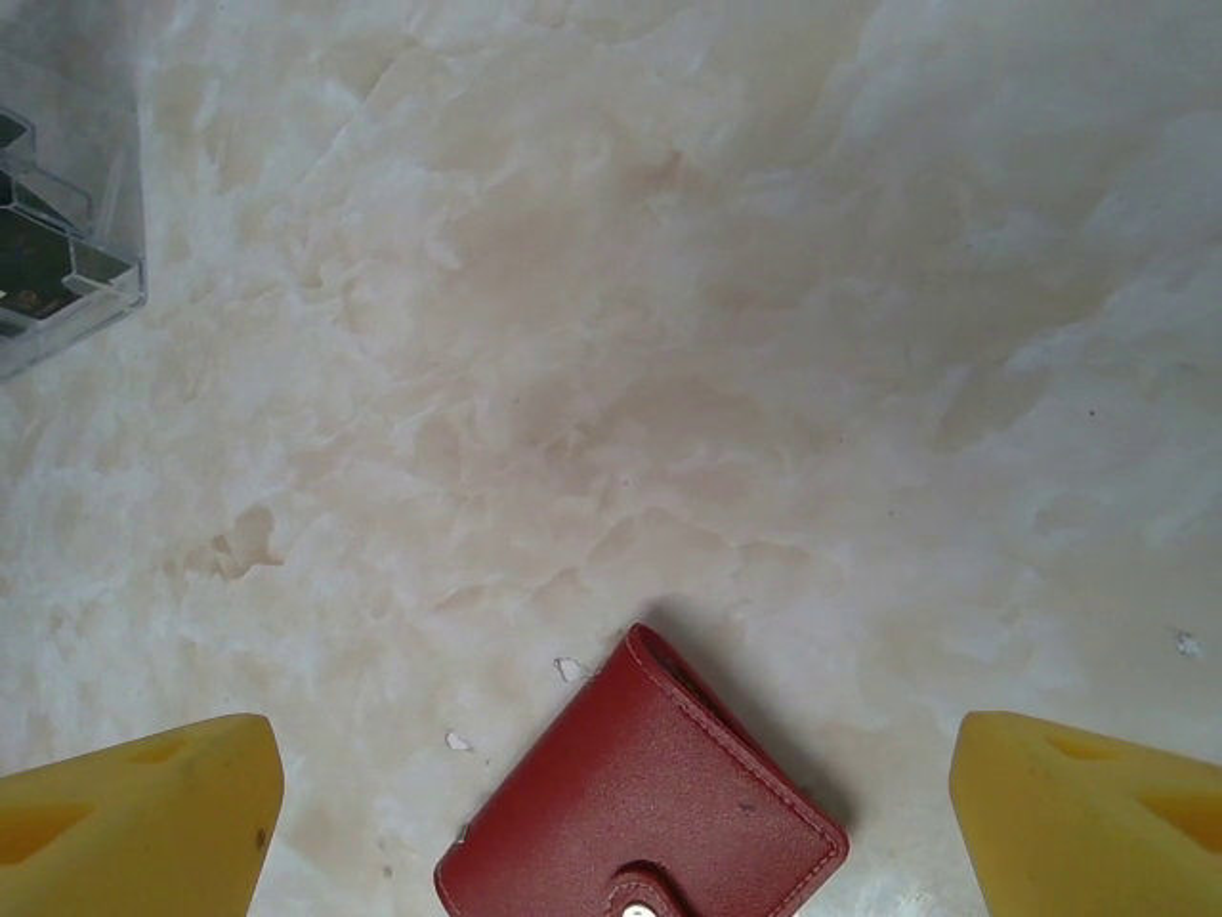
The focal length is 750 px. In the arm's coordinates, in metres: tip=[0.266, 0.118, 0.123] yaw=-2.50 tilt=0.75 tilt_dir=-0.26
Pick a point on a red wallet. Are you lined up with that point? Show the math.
Red wallet: at (646, 807)
Where the gripper would land if lowered vertically: (834, 649)
Error right in the picture ≈ -0.047 m
Error up in the picture ≈ -0.042 m
Picture right, in the arm's axes = (cos(yaw), sin(yaw)) = (cos(-2.50), sin(-2.50)) = (-0.801, -0.598)
Picture up, in the arm's axes = (-sin(yaw), cos(yaw)) = (0.598, -0.801)
Move = error right × picture right + error up × picture up = -0.047 × (-0.801, -0.598) + (-0.042) × (0.598, -0.801) = (0.013, 0.062) m
Target = tip + move = (0.266, 0.118) + (0.013, 0.062) = (0.279, 0.180) m
Distance to move = √(0.013² + 0.062²) = 0.063 m
Lined up (within 0.02 m)? 0.063 ≥ 0.02, so no
